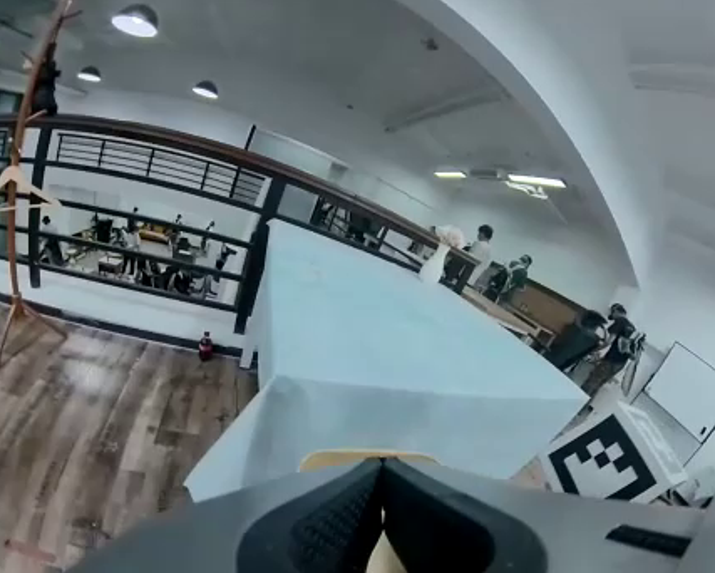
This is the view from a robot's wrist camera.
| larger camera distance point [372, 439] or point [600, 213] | point [600, 213] |
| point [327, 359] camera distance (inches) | 10 |
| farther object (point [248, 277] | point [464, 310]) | point [248, 277] |
